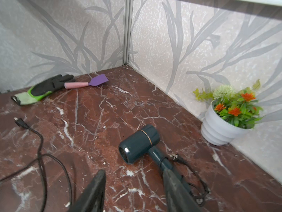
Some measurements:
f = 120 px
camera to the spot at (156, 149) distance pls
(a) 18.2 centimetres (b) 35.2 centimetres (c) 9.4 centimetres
b
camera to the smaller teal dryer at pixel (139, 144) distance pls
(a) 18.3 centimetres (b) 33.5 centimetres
b
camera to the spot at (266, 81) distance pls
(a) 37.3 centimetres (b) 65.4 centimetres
a
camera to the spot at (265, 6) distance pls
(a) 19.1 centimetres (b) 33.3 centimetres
b
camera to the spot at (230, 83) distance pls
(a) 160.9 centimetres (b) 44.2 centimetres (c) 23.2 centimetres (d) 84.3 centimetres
b
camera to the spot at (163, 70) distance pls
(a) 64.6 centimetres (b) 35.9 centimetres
a
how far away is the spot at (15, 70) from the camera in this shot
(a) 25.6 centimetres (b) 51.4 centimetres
b
